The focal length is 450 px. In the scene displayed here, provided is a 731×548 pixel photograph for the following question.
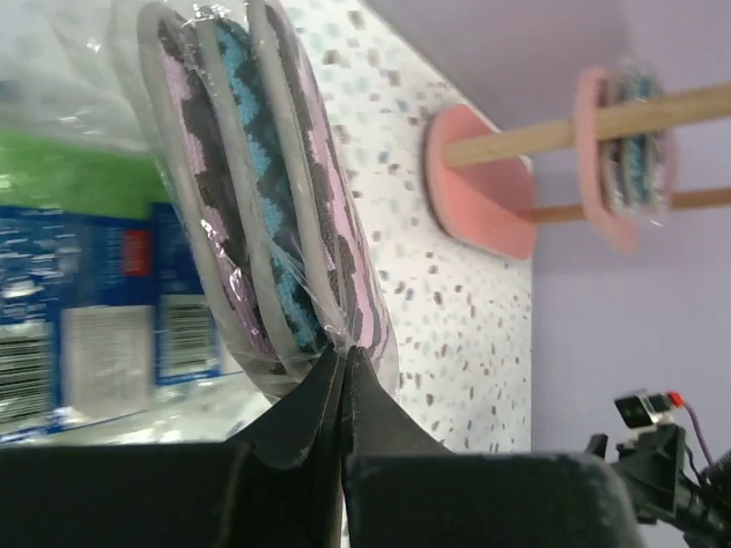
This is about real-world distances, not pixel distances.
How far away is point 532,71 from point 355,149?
1.161ft

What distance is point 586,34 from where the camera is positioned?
560 mm

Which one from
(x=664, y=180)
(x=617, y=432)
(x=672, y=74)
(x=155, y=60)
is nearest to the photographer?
(x=155, y=60)

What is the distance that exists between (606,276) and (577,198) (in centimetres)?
17.0

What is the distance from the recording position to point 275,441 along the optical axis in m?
0.073

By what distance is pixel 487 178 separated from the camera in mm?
643

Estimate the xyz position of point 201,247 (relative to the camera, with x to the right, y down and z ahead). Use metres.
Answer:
(-0.053, -0.008, 0.147)

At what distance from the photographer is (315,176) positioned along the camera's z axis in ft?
0.479

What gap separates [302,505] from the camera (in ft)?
0.159

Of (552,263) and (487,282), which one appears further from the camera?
(552,263)

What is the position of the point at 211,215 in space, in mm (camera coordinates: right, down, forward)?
(-50, -19, 147)

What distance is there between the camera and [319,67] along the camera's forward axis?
408mm

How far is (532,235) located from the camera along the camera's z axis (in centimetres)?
82.3

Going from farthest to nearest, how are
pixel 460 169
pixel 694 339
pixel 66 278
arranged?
pixel 694 339, pixel 460 169, pixel 66 278

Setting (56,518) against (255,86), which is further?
(255,86)

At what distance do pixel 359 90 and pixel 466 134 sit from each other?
7.39 inches

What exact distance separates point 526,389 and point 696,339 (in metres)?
0.304

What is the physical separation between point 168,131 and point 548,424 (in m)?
0.943

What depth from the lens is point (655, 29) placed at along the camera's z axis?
55.6 centimetres

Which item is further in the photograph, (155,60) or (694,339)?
(694,339)

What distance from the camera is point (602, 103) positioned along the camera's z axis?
457 mm

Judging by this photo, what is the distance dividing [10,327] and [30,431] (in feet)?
0.133

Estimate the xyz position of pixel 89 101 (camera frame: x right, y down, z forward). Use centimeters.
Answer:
(-15.5, -9.7, 25.3)
